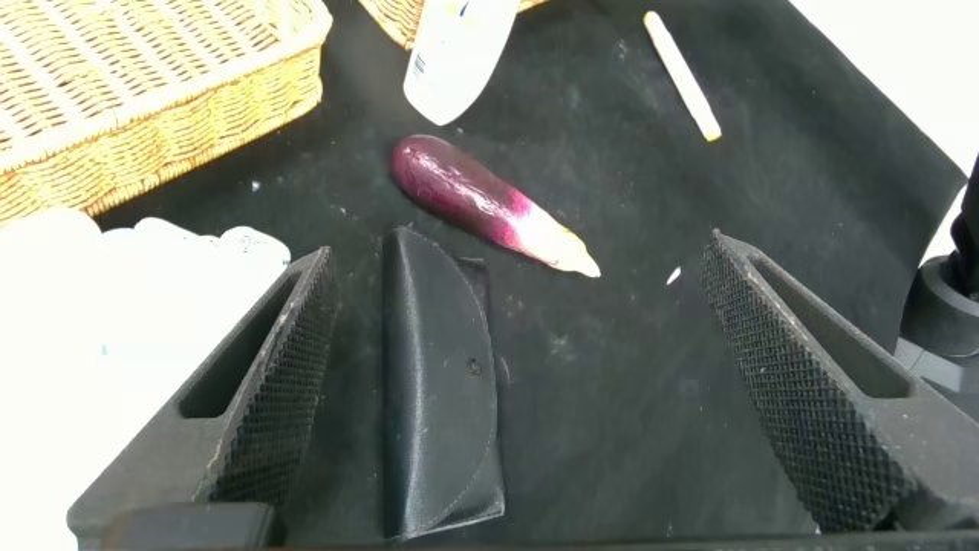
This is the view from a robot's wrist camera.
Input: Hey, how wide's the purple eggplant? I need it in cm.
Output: 4.2
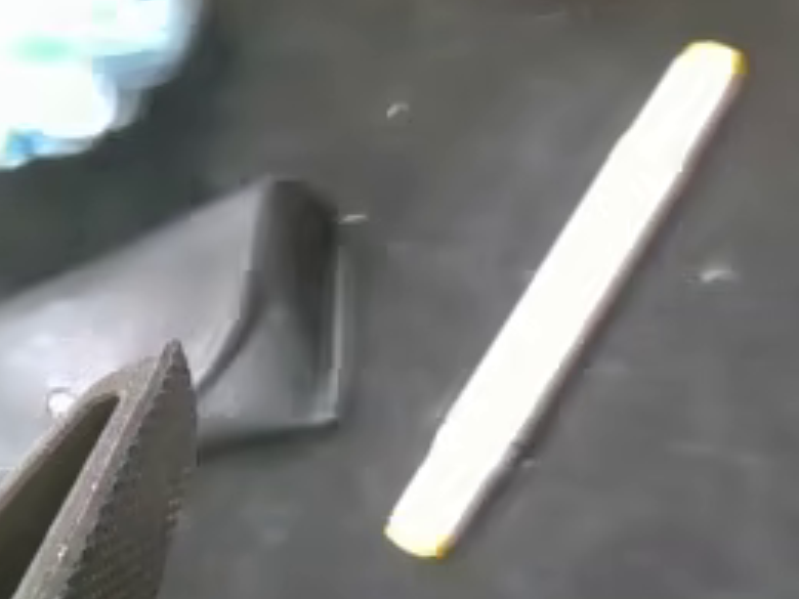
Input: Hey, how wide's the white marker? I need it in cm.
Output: 2.1
